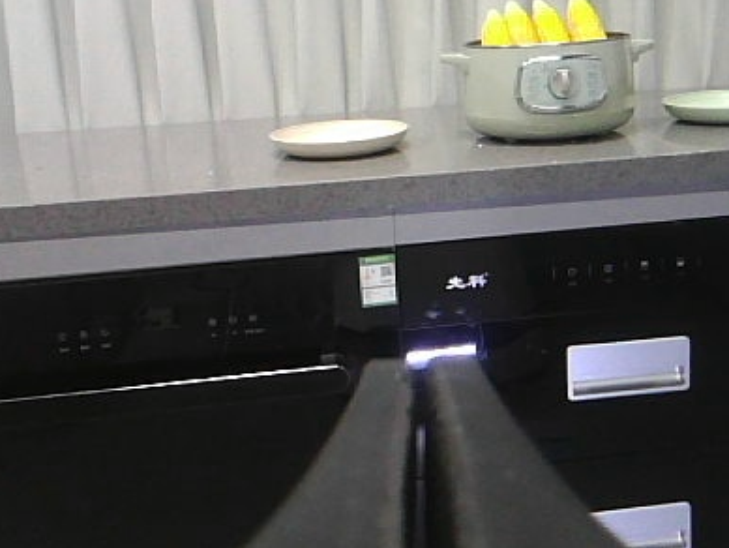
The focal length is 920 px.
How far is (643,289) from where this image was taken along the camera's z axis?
3.888ft

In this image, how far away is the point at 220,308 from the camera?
1.146 metres

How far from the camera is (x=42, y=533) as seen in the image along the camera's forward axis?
1210mm

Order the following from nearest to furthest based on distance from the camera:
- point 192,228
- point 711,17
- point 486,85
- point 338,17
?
point 192,228, point 486,85, point 338,17, point 711,17

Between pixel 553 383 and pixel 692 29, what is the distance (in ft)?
3.116

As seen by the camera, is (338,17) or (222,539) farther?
(338,17)

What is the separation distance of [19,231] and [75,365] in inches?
6.83

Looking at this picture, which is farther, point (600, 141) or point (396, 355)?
point (600, 141)

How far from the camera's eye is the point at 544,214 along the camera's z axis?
1.148 metres

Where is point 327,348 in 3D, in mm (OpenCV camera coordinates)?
(-46, 91, 1169)

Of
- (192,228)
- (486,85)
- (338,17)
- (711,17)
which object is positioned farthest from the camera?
(711,17)

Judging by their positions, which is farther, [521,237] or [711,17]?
[711,17]

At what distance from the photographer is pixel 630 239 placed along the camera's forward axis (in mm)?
1162

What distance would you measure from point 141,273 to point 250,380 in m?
0.183

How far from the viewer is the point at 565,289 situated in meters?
1.176

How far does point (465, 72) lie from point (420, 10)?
0.434 m

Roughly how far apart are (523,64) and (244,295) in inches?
17.92

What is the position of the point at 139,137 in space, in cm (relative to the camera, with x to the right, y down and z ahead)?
(-37.1, -22.5, 155.2)

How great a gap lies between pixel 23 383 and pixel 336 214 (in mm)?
420

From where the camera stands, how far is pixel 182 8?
163.3 centimetres

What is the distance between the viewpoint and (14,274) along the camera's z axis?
3.654 ft

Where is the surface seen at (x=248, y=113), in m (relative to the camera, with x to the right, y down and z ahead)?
(-0.212, -0.293, 1.697)

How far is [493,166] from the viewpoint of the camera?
1.120 metres
